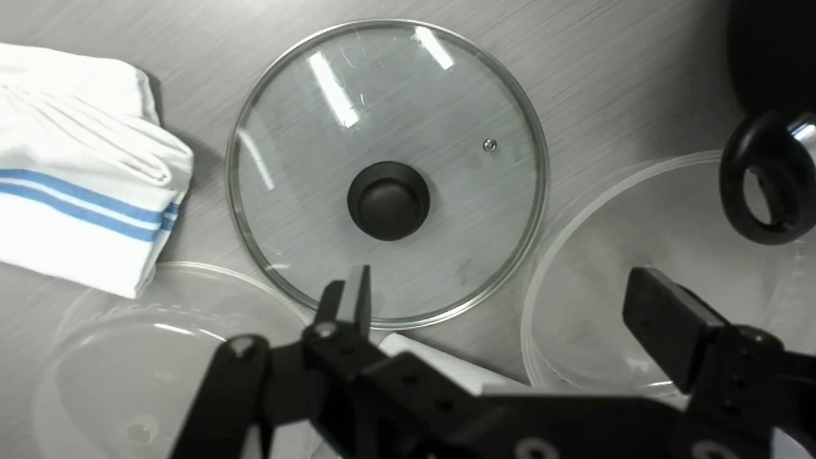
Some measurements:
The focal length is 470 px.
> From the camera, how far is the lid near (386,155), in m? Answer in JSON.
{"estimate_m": 0.361}
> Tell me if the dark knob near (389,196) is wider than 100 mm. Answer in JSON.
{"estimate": false}
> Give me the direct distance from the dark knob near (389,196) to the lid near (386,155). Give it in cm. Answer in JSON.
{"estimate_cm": 6.2}
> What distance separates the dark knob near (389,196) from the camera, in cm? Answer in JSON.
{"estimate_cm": 31.0}
